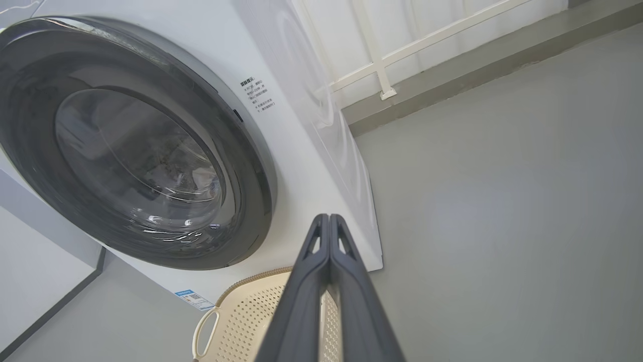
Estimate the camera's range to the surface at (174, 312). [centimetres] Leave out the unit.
81.7

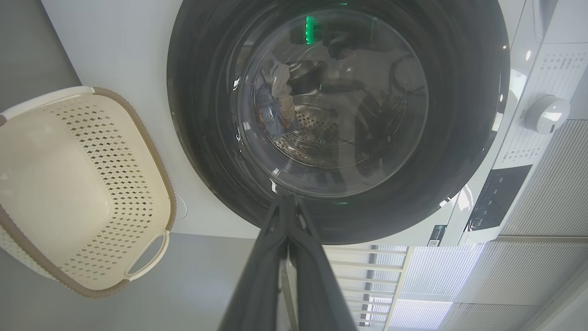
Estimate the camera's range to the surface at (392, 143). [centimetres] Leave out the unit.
36.2

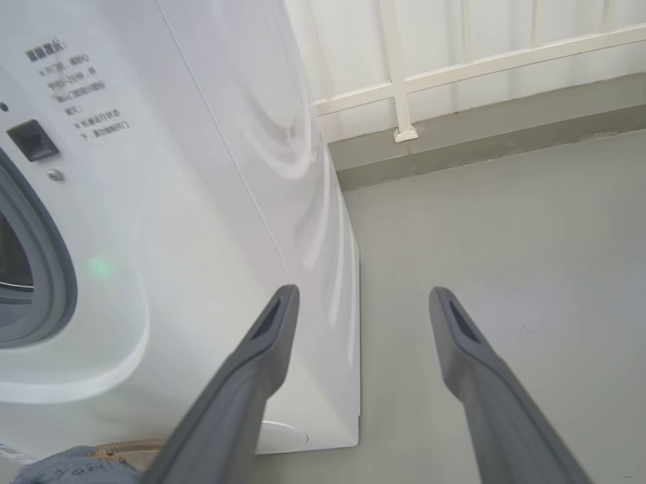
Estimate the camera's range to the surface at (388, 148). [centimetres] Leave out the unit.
96.7

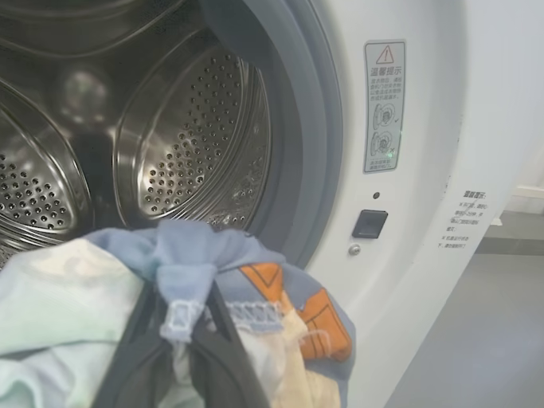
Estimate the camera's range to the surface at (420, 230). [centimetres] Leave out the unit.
29.8

